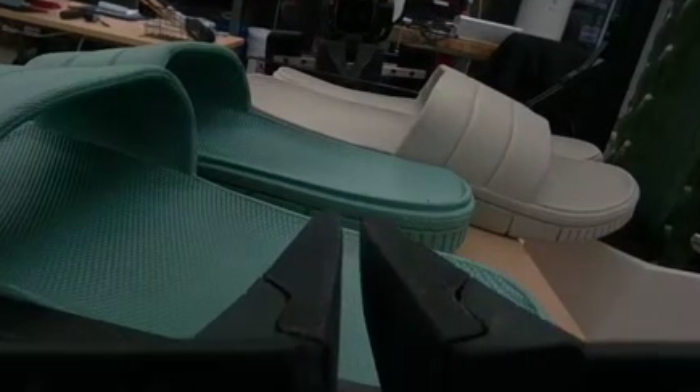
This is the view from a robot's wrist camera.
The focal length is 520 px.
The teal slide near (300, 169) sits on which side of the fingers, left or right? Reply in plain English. Pretty sure it's left.
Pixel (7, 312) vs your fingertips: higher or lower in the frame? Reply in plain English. In the frame, pixel (7, 312) appears lower than the fingertips.
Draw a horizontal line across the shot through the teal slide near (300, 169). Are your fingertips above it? No.
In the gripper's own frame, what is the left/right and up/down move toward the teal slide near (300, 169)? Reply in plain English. The gripper should go 11 mm left and 36 mm down.
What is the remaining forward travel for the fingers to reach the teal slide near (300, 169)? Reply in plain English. Roughly 130 mm ahead of the tips.
